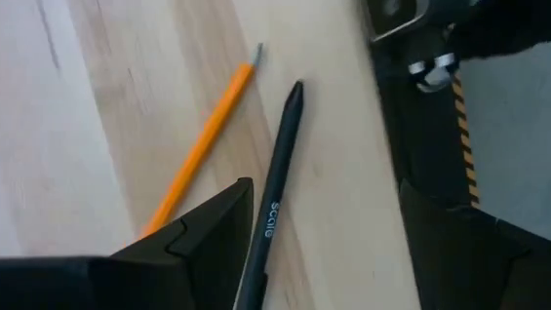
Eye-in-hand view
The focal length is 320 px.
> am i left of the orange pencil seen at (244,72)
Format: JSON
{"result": false}
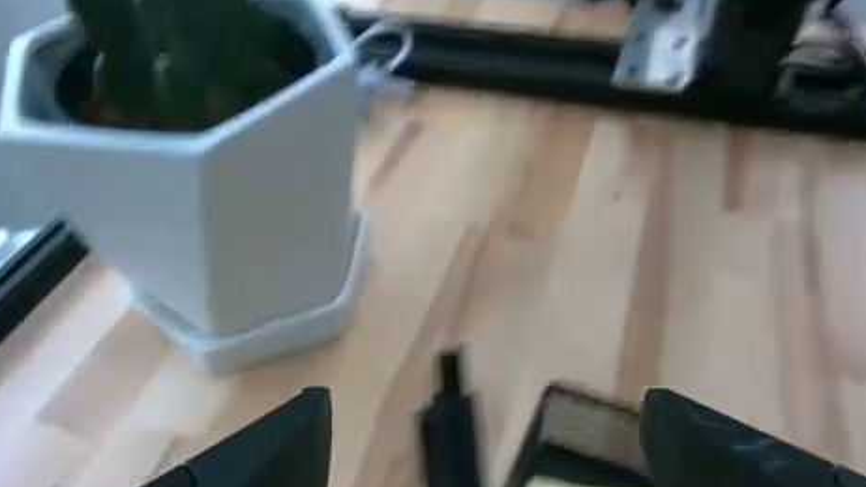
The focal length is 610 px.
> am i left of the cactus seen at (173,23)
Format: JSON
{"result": false}
